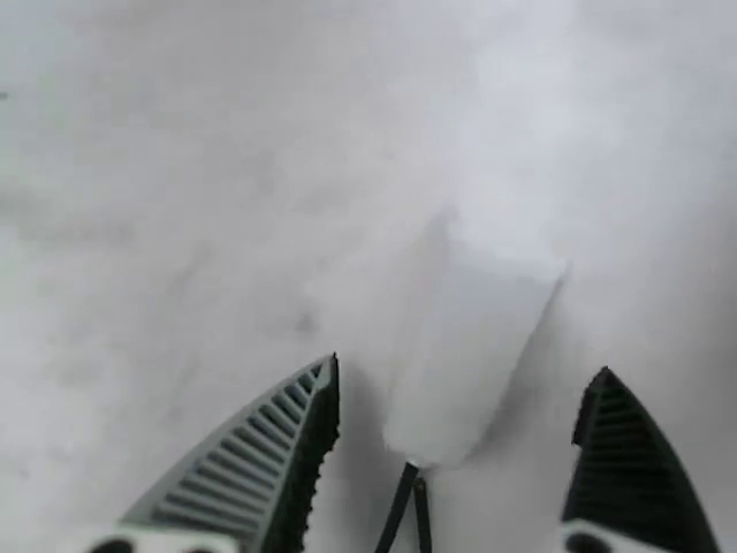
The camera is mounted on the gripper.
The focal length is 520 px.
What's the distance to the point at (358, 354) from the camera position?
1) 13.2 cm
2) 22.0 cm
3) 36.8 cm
1) 13.2 cm
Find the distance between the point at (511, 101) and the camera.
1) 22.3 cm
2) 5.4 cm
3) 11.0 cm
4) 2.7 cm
3) 11.0 cm
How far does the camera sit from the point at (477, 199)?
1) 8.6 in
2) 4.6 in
2) 4.6 in
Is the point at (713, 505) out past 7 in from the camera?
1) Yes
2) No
2) No
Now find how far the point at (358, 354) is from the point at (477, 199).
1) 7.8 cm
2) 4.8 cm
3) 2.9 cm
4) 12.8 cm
2) 4.8 cm
